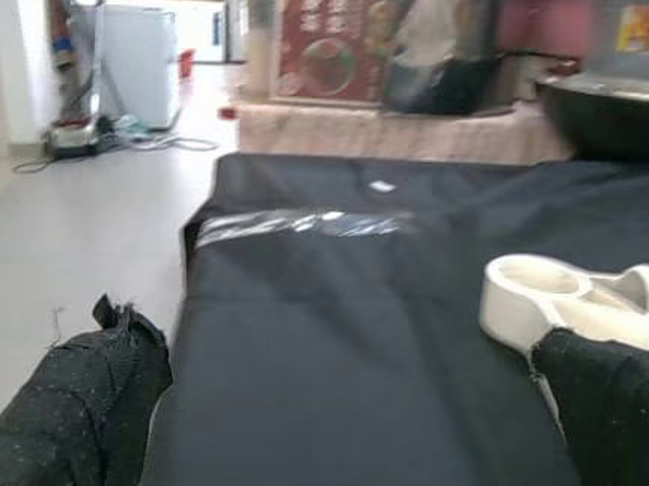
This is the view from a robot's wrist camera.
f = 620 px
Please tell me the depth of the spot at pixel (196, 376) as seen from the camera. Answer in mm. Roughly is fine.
273 mm

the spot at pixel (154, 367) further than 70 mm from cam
yes

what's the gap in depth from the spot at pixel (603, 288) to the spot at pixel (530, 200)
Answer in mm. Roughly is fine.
236 mm

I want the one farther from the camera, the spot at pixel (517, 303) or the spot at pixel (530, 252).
the spot at pixel (530, 252)

